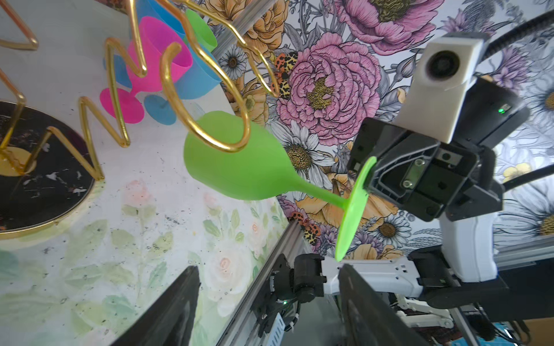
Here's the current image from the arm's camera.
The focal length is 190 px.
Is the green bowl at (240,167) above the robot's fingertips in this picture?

yes

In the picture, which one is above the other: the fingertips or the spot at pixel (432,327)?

the fingertips

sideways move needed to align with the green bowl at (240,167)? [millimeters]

left: 25 millimeters

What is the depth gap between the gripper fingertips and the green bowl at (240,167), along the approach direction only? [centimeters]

~9.6 centimeters

